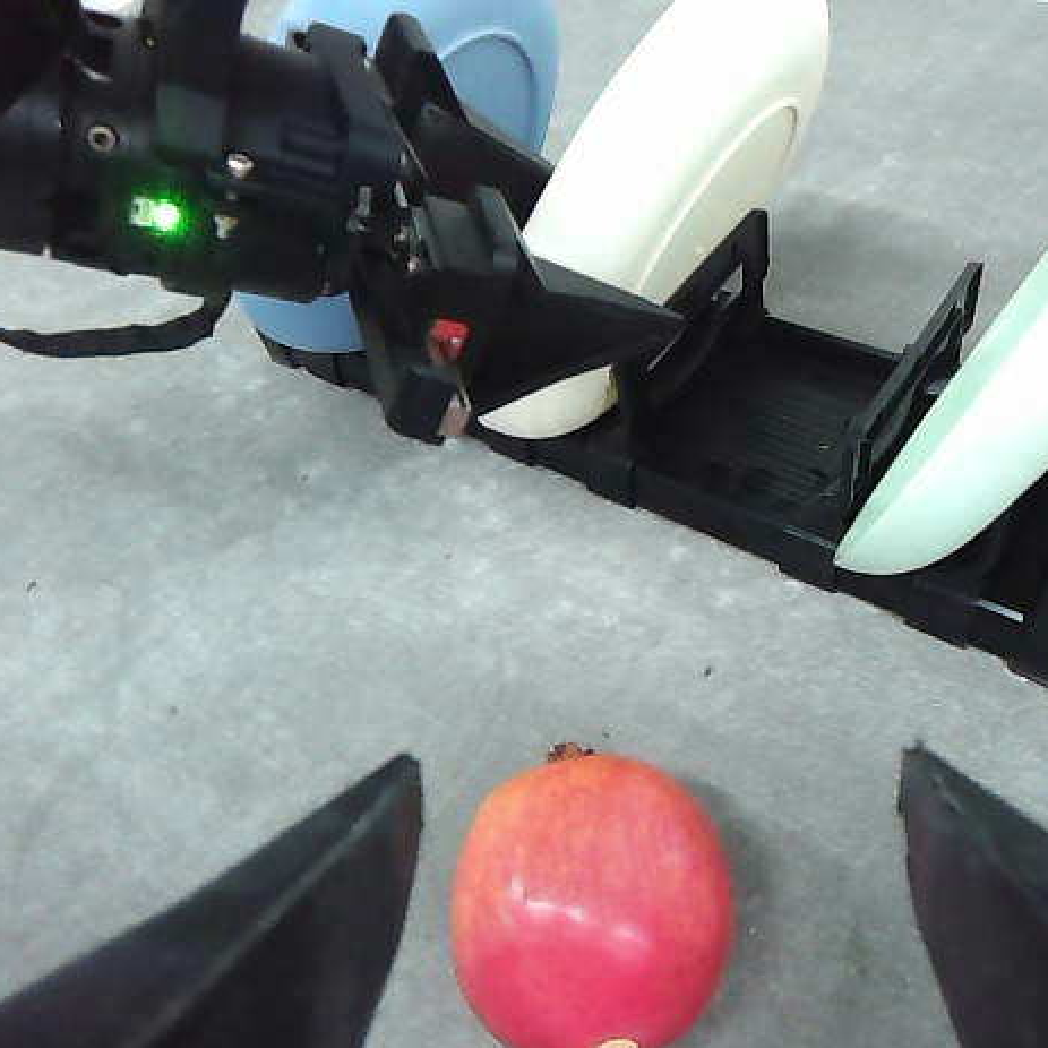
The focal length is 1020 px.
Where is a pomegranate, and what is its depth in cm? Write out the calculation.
Position in the image: (596, 908)
Opposite edges: (452, 883), (731, 942)
Size in pixels = sqrt((731 - 452)**2 + (942 - 883)**2) = 285 px
True size ~ 7.5 cm
Depth = focal length * true size / size in pixels = 1020 * 7.5 / 285 = 26.8 cm
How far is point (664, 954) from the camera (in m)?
0.254
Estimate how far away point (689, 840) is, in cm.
27.1
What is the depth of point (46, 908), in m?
0.345
